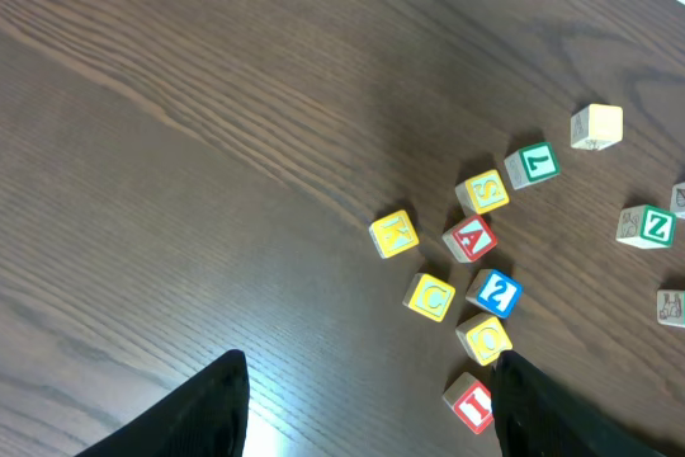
Toward the yellowish cube at (393,234), the yellowish block at (596,125) must move in the image in this vertical direction: down.
Compared with the yellowish block at (596,125), the yellowish cube at (393,234) sits to the left in the photo.
Which way the yellowish block at (596,125) moves to reach the yellow-faced block at (481,192), left or right in the image: left.
